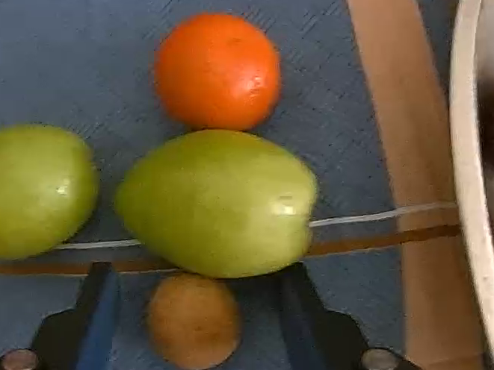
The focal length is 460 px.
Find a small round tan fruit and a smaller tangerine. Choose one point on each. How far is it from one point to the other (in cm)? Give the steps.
Small round tan fruit: pixel (193, 320), depth ≈ 10.8 cm
Smaller tangerine: pixel (218, 63), depth ≈ 11.8 cm
Gap in the image plane ≈ 6.5 cm
Depth gap = 11.8 - 10.8 = 1.0 cm
Straight-line distance = √(gap in the image plane² + depth gap²) = √(6.5² + 1.0²) = 6.6 cm
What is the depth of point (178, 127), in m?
0.143
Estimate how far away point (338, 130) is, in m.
0.133
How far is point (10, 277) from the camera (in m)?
0.140
